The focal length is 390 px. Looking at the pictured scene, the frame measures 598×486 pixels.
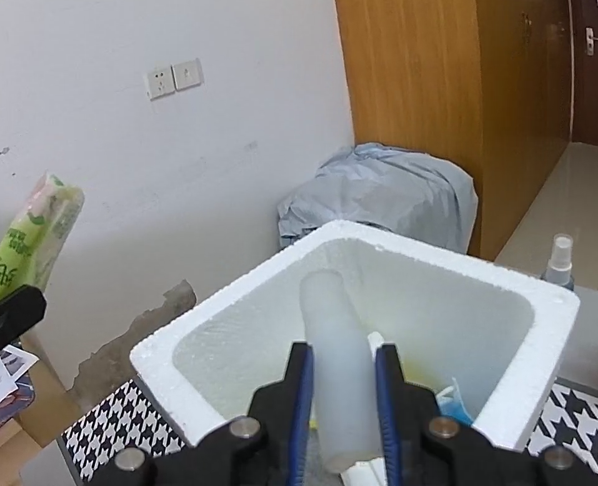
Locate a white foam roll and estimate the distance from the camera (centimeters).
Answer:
(338, 368), 11.6 centimeters

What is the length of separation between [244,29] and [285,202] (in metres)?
0.64

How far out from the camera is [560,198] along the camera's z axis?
2.00 meters

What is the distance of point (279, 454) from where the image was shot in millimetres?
71

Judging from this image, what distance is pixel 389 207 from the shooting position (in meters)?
1.17

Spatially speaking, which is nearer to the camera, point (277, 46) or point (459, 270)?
point (459, 270)

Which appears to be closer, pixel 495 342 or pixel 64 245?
pixel 495 342

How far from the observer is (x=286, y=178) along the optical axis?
55.91 inches

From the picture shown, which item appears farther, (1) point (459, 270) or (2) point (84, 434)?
(2) point (84, 434)

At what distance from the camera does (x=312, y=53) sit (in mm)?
1342

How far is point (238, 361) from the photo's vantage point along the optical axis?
226 mm

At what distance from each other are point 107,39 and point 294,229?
869 millimetres

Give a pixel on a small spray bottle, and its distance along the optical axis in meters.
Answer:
[560, 259], 0.257 meters

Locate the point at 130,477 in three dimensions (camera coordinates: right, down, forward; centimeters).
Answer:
(-3.4, 4.5, 5.9)

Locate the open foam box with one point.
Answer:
[520, 362]

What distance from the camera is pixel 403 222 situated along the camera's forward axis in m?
1.12

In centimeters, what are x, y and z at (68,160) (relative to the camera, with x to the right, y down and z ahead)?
(-61.6, -21.8, 86.7)

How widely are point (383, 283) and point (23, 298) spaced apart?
0.21 metres

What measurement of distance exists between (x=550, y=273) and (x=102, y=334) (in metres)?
1.15

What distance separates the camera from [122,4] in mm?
826
